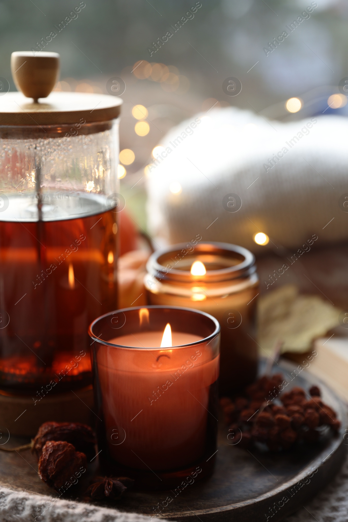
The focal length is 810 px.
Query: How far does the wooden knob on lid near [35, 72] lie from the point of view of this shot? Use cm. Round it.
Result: I'd say 49 cm.
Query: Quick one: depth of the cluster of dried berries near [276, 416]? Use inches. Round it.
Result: It's about 20 in away.
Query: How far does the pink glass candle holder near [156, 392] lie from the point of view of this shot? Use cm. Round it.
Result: 45 cm or so.
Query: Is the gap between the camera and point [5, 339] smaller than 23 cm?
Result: No
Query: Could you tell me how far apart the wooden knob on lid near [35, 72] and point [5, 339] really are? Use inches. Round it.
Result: Just about 7 in.
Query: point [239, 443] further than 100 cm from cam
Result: No
